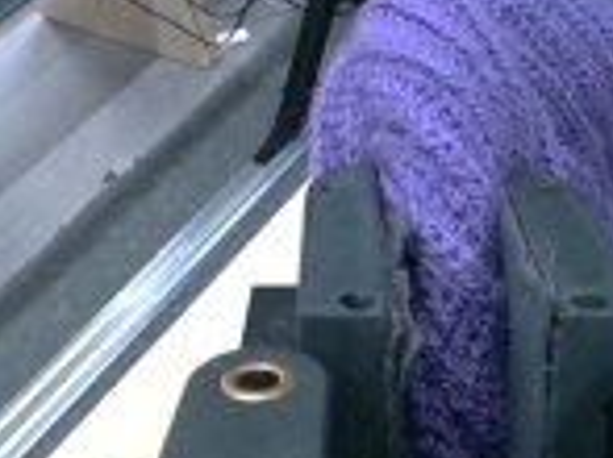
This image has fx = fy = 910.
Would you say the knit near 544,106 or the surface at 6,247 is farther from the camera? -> The surface at 6,247.
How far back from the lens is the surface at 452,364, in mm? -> 93 millimetres.
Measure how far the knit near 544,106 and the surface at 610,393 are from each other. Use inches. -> 2.0 inches.
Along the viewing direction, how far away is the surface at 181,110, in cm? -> 172.4 centimetres.
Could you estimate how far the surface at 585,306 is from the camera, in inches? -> 3.1 inches.
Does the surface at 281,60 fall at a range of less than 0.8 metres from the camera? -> No.
